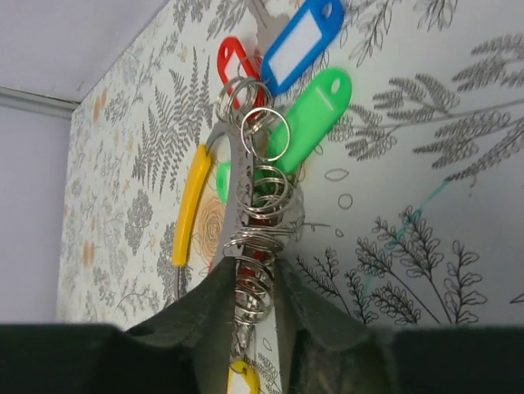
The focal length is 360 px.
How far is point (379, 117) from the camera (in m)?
0.119
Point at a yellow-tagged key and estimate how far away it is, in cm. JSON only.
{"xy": [244, 389], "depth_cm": 17.0}
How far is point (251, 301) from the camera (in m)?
0.155
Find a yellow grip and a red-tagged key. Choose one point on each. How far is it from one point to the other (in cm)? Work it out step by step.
Yellow grip: at (201, 162), depth ~ 20.9 cm
Red-tagged key: at (231, 52), depth ~ 17.9 cm
Difference across the image ~ 5.5 cm
Depth difference = 20.9 - 17.9 = 3.0 cm
Straight-line distance = sqrt(difference across the image**2 + depth difference**2) = sqrt(5.5**2 + 3.0**2) = 6.3 cm
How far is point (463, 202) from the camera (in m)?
0.095
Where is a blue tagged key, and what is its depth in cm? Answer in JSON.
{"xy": [318, 20], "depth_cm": 13.8}
